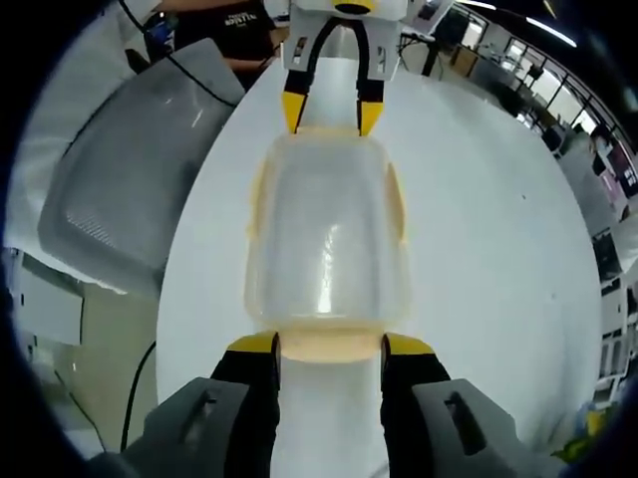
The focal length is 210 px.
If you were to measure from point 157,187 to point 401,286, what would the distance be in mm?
339

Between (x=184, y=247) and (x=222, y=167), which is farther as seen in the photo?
(x=222, y=167)

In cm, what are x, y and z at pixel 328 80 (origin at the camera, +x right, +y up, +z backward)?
(0.2, 37.5, -38.3)

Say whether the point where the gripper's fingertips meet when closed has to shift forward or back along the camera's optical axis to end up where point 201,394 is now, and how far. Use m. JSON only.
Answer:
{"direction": "back", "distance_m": 0.082}

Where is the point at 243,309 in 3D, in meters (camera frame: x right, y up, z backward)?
(-0.081, -0.065, -0.187)

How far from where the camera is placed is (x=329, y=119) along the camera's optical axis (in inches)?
12.07

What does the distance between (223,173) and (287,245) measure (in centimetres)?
15.5

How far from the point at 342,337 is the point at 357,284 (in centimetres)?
7.3

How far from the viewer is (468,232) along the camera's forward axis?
0.239 metres

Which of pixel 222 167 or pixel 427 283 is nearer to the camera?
pixel 427 283

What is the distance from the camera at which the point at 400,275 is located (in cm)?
20.9

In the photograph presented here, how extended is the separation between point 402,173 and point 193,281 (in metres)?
0.291

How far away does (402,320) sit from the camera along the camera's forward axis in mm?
191

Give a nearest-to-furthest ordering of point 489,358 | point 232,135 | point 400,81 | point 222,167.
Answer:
point 489,358, point 222,167, point 232,135, point 400,81

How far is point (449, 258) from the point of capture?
22.1 cm

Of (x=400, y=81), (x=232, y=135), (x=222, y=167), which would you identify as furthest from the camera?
(x=400, y=81)

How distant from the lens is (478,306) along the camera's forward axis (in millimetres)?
199

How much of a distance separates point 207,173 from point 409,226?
0.905 ft

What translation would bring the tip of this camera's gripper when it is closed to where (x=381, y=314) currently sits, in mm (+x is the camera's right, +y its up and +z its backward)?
(36, -8, -46)

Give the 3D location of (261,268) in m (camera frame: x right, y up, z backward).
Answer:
(-0.062, -0.024, -0.191)

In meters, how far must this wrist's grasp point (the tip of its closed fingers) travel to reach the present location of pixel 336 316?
0.039

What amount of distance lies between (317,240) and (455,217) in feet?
0.624

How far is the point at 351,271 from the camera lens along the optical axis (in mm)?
184

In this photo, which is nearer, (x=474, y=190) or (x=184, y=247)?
(x=184, y=247)

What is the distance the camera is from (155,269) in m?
0.192

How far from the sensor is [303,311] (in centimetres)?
16.8

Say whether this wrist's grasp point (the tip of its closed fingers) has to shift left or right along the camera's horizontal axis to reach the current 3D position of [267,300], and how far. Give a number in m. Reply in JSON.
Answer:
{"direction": "left", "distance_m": 0.064}
